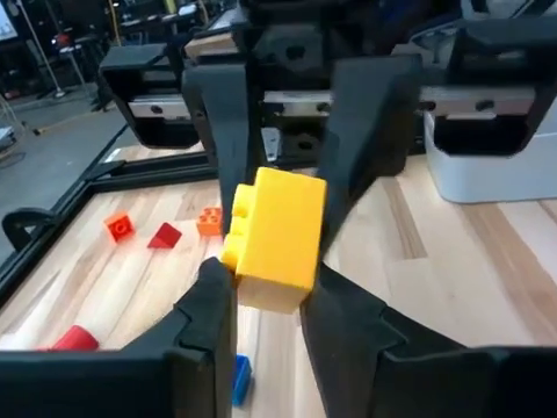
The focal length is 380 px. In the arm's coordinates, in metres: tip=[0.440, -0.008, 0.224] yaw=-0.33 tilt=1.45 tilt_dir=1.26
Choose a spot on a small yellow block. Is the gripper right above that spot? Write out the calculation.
Small yellow block: at (272, 238)
Going straight down, the gripper lands at: (265, 278)
Gap right in the picture ≈ 0.004 m
Gap up in the picture ≈ -0.007 m, ignoring height (the point only appears above the landing spot because of the viewpoint)
Picture right, in the arm's axes = (cos(yaw), sin(yaw)) = (cos(-0.33), sin(-0.33)) = (0.946, -0.324)
Picture up, in the arm's axes = (-sin(yaw), cos(yaw)) = (0.324, 0.946)
Move = gap right × picture right + gap up × picture up = 0.004 × (0.946, -0.324) + (-0.007) × (0.324, 0.946) = (0.002, -0.008) m
Goal = tip + move = (0.440, -0.008) + (0.002, -0.008) = (0.442, -0.016) m
Distance to move = √(0.002² + (-0.008)²) = 0.008 m
Lined up (within 0.02 m)? 0.008 < 0.02, so yes
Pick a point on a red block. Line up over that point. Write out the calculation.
Red block: at (166, 237)
Going straight down, the gripper lands at: (265, 278)
Gap right in the picture ≈ -0.130 m
Gap up in the picture ≈ 0.334 m
Picture right, in the arm's axes = (cos(yaw), sin(yaw)) = (cos(-0.33), sin(-0.33)) = (0.946, -0.324)
Picture up, in the arm's axes = (-sin(yaw), cos(yaw)) = (0.324, 0.946)
Move = gap right × picture right + gap up × picture up = -0.130 × (0.946, -0.324) + 0.334 × (0.324, 0.946) = (-0.015, 0.358) m
Goal = tip + move = (0.440, -0.008) + (-0.015, 0.358) = (0.425, 0.350) m
Distance to move = √((-0.015)² + 0.358²) = 0.358 m
Already lined up (within 0.02 m)? 0.358 ≥ 0.02, so no
